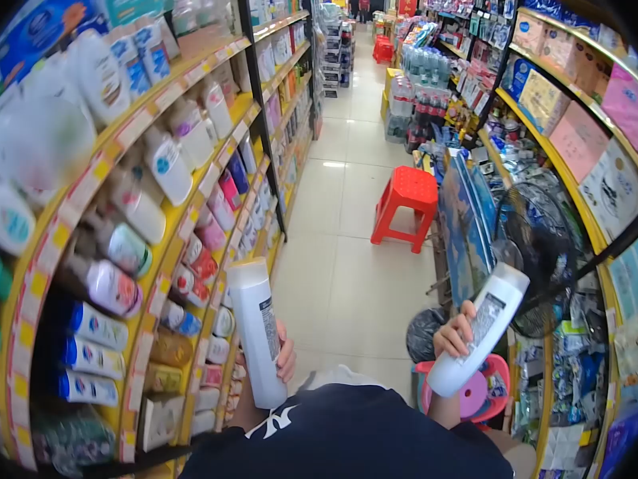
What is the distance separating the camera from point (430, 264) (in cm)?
158.3

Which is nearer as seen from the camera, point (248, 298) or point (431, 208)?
point (248, 298)

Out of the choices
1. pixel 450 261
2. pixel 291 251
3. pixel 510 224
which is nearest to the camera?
pixel 510 224

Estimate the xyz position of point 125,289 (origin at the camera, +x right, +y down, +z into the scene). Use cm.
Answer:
(-35.1, 8.9, 33.5)

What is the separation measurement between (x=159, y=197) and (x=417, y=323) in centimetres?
143.9

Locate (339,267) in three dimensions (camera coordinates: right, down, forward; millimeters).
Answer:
(133, 182, 1586)

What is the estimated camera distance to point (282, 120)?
1.195 m

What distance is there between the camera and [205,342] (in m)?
0.625

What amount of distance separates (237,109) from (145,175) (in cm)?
39.9

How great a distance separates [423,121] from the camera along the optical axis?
1.907m

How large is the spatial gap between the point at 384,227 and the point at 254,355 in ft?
4.681

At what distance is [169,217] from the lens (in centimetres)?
49.3

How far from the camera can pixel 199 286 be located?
62.6 cm

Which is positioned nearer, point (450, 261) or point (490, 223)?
point (490, 223)

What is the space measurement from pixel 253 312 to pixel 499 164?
1517 millimetres

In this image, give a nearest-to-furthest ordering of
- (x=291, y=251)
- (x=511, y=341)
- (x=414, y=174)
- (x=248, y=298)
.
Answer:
(x=248, y=298) < (x=511, y=341) < (x=414, y=174) < (x=291, y=251)

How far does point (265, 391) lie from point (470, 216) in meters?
1.159

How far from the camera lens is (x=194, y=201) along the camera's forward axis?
1.772 ft

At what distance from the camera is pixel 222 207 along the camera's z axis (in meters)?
0.736

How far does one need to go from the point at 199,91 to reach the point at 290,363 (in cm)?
68.1

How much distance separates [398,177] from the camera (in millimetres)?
1374

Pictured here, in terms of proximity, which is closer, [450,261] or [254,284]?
[254,284]

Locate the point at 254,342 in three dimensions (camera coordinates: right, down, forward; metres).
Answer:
(-0.074, 0.119, 0.259)
